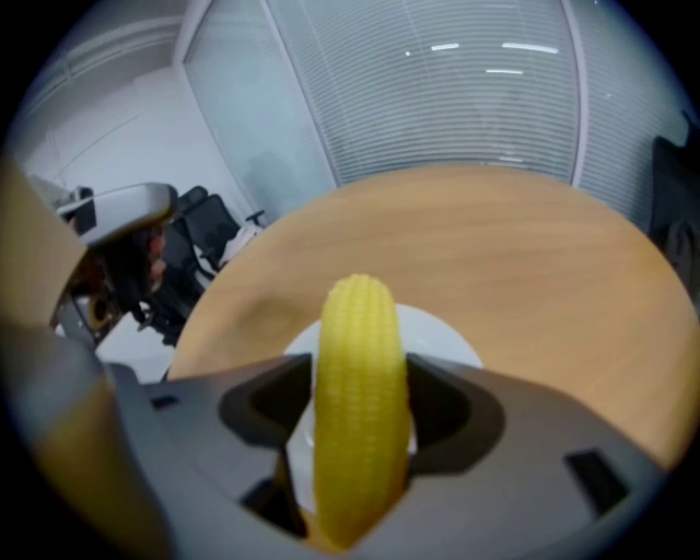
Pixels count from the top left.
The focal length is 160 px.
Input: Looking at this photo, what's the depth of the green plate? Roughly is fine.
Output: I can't spot any green plate.
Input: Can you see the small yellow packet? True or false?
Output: false
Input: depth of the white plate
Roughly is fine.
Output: From where the picture was taken, the white plate is about 4 inches away.
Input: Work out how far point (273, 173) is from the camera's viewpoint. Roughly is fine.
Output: In camera coordinates, point (273, 173) has a depth of 39 inches.
